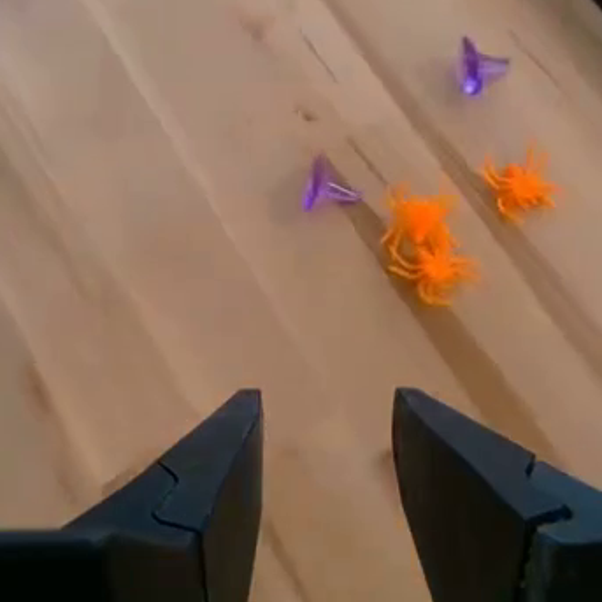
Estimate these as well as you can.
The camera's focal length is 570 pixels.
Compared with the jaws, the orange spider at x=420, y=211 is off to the right.
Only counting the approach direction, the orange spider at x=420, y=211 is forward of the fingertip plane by 0.127 m.
